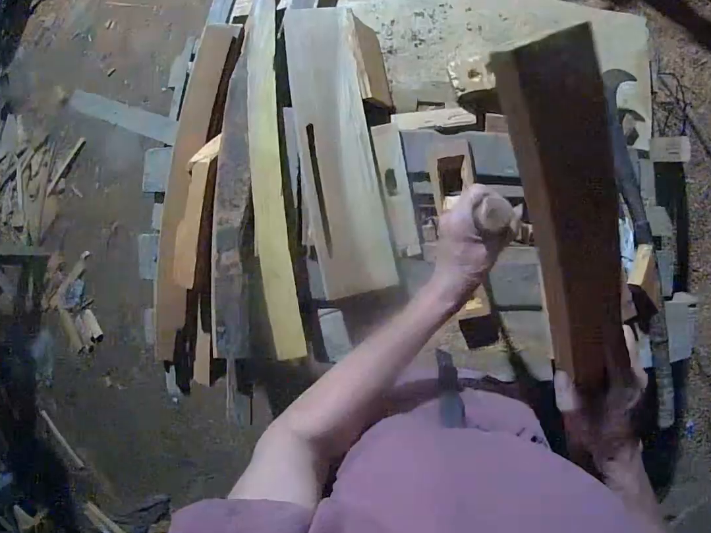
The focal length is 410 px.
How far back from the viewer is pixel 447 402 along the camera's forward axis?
39.2cm

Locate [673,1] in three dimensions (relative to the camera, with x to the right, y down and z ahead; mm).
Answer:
(1308, -1144, 1051)

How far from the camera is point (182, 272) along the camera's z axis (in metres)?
0.567

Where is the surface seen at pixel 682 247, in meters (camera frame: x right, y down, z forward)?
(1.179, -0.051, 1.130)

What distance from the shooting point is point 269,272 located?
56.7 centimetres

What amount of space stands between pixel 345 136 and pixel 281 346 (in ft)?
1.007

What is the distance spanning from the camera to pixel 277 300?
0.567m

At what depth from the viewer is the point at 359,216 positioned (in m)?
0.544

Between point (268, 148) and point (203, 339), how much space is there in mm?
308

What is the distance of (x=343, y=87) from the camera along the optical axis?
0.554 metres

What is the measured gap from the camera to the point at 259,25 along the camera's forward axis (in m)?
0.553

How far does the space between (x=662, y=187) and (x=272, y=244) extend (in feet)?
4.476

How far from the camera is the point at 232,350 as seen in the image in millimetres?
608

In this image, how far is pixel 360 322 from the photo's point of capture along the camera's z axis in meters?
0.627

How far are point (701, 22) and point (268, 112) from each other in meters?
1.877

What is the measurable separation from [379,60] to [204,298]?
1.563 feet

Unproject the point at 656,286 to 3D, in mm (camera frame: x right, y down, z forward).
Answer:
(466, 41, 510)

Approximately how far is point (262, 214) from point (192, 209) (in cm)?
10.6
